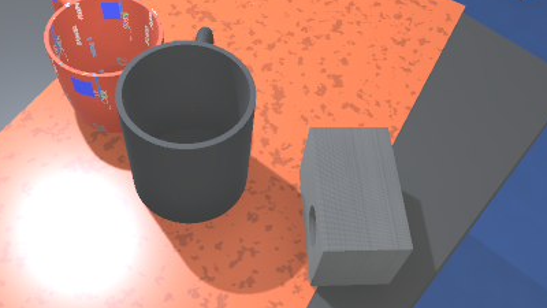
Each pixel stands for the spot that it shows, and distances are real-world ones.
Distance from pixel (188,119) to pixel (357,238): 16.5 cm
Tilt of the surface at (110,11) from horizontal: 89°
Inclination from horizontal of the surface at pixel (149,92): 90°
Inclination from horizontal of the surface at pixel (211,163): 90°
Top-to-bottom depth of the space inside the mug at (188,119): 9.1 cm
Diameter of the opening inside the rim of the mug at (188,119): 7.7 cm
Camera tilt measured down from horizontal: 56°
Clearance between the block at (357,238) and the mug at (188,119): 3.9 cm
